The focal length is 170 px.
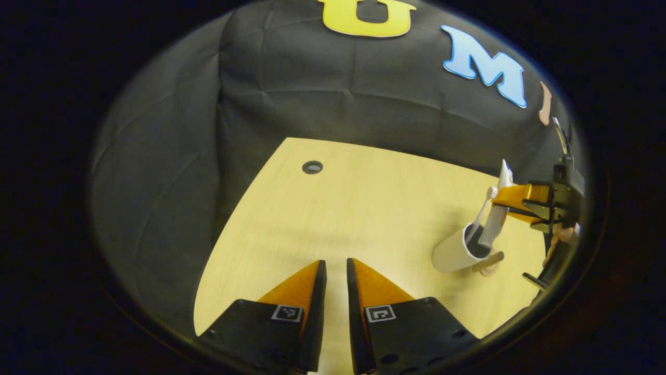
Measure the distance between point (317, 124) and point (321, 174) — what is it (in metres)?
0.304

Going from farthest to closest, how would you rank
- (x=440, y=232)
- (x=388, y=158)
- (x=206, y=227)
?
(x=206, y=227)
(x=388, y=158)
(x=440, y=232)

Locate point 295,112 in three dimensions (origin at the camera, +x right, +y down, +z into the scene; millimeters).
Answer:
(-159, -360, 606)

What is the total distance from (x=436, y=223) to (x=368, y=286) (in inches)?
14.23

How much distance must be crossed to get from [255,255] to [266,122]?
24.92 inches

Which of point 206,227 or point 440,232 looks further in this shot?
point 206,227

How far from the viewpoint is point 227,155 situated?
30.24 inches

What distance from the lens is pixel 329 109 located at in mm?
575

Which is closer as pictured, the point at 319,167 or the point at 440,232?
the point at 440,232

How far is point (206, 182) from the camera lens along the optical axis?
0.621m

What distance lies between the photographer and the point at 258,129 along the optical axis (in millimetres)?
680

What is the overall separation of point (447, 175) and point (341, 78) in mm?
558

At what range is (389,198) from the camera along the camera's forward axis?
42.0 centimetres

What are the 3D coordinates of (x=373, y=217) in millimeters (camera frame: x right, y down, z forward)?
(95, 76, 379)

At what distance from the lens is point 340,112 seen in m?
0.579

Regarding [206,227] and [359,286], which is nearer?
[359,286]

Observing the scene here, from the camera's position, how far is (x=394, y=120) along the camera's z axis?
1.785 feet

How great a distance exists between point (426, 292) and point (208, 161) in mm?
962

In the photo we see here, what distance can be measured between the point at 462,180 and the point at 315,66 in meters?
0.737

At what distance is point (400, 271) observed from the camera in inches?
11.26

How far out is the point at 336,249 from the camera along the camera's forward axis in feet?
1.056

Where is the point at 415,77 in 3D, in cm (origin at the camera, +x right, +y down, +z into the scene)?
(28.9, -44.9, 39.7)

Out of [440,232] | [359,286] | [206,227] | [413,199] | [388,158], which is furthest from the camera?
[206,227]
